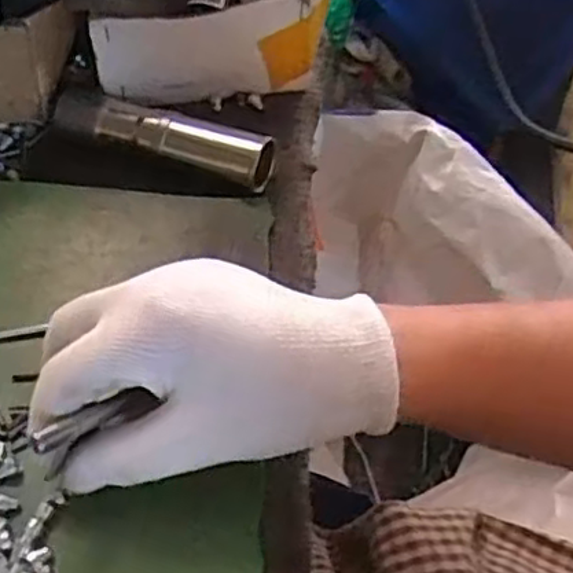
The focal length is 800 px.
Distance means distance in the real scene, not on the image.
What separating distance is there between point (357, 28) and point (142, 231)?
608 mm

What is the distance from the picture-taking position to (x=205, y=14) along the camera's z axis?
0.41 meters

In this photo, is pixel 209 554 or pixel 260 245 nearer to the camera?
pixel 209 554

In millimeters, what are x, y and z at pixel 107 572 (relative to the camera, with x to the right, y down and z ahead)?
(-67, 106, 294)

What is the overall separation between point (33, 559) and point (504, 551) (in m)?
0.29

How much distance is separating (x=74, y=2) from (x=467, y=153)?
337 millimetres

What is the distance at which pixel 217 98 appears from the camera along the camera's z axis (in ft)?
1.49

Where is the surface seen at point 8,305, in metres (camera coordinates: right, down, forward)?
(-0.130, 0.009, 0.361)

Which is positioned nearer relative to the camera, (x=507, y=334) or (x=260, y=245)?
(x=507, y=334)

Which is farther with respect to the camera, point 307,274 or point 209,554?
point 307,274

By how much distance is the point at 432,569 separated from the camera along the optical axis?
0.41 metres

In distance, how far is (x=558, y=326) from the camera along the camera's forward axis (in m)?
0.33

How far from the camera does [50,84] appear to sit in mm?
426

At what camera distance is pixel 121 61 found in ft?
1.40

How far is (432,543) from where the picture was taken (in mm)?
419

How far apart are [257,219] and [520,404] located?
15.4 centimetres

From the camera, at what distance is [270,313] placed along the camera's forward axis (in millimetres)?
283

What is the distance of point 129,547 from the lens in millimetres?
299

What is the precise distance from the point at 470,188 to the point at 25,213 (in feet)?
1.16

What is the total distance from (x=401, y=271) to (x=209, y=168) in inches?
12.39

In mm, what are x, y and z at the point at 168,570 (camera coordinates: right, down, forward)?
(-44, 105, 296)
